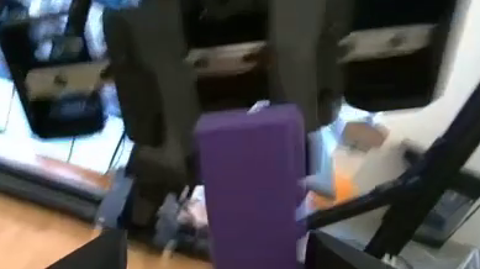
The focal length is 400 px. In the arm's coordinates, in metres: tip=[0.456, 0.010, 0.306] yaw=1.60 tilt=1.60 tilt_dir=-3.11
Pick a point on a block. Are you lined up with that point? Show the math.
Block: pixel (254, 237)
Spot straight below the gripper: (218, 248)
Offset right in the picture ≈ 0.007 m
Offset up in the picture ≈ -0.003 m
Picture right, in the arm's axes = (cos(yaw), sin(yaw)) = (cos(1.60), sin(1.60)) = (-0.029, 1.000)
Picture up, in the arm's axes = (-sin(yaw), cos(yaw)) = (-1.000, -0.029)
Move = offset right · picture right + offset up · picture up = 0.007 · (-0.029, 1.000) + (-0.003) · (-1.000, -0.029) = (0.003, 0.007) m
New position = tip + move = (0.456, 0.010) + (0.003, 0.007) = (0.459, 0.017) m
Distance to move = √(0.003² + 0.007²) = 0.008 m
Lined up (within 0.02 m)? 0.008 < 0.02, so yes
